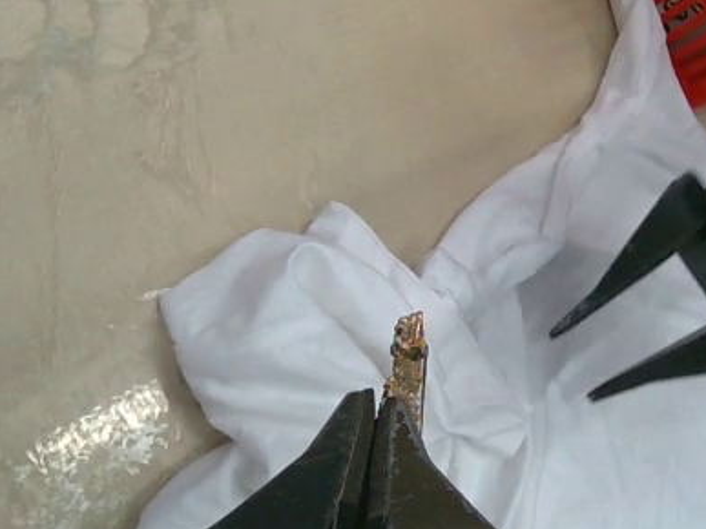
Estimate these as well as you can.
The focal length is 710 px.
Query: the depth at the shirt at <551, 416>?
Result: Around 38.6 cm
Query: What's the range from the camera to the brooch at <409, 352>?
Result: Around 15.2 cm
Query: How much distance separates the camera from the surface at <208, 424>?
Result: Around 30.6 cm
Query: Work out whether the surface at <301, 170> or the surface at <332, 425> is the more distant one.
Result: The surface at <301, 170>
Query: How far does the surface at <451, 351> lie from the point of view of this shot?
Result: Around 34.2 cm
Query: In this picture, how far from the camera is the surface at <615, 367>?
Result: Around 42.1 cm
Query: At what distance from the camera does the surface at <250, 41> appear?
Result: Around 37.6 cm
